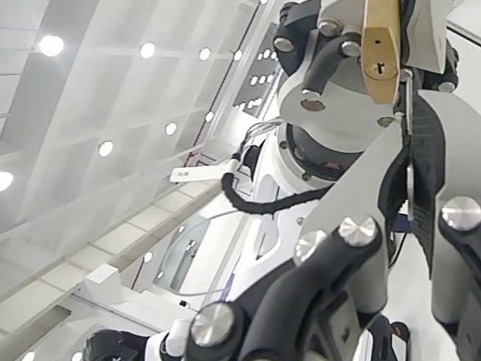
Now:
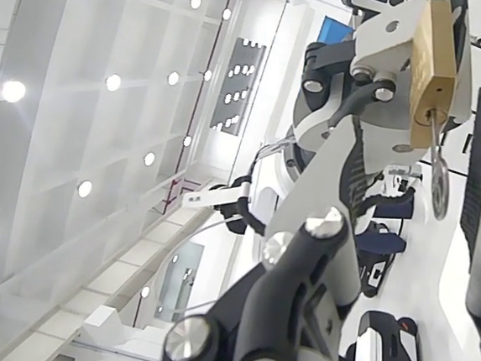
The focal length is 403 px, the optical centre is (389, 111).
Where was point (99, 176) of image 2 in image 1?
[121, 138]
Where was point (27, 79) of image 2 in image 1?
[66, 35]
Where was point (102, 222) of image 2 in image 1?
[117, 185]
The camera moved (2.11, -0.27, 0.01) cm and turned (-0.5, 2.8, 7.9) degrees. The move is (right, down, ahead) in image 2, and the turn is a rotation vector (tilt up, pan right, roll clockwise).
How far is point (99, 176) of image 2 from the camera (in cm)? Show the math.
Match in image 1: (121, 138)
Lens distortion: too large to triangulate
Estimated depth ≈ 482.4 cm
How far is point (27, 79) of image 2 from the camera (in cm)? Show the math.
Match in image 1: (66, 35)
Lens distortion: too large to triangulate
Estimated depth ≈ 340.7 cm
